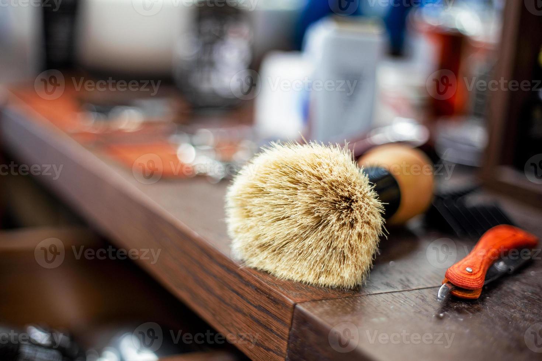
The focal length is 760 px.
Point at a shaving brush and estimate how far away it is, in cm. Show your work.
Position in the image: (312, 213)
Edges: (228, 217), (419, 207)
Apparent size = sqrt((419 - 228)**2 + (217 - 207)**2) = 191 px
True size ~ 7.1 cm
Depth = focal length * true size / apparent size = 760 * 7.1 / 191 = 28.3 cm
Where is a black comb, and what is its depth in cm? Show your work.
Position in the image: (464, 213)
Edges: (429, 209), (510, 220)
Apparent size = sqrt((510 - 429)**2 + (220 - 209)**2) = 82 px
True size ~ 3.8 cm
Depth = focal length * true size / apparent size = 760 * 3.8 / 82 = 35.2 cm
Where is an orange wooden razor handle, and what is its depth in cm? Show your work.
Position in the image: (488, 255)
Edges: (450, 282), (522, 230)
Apparent size = sqrt((522 - 450)**2 + (282 - 230)**2) = 89 px
True size ~ 3.5 cm
Depth = focal length * true size / apparent size = 760 * 3.5 / 89 = 29.9 cm
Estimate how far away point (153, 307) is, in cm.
48.9
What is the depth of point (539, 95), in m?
0.408
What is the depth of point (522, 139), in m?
0.418
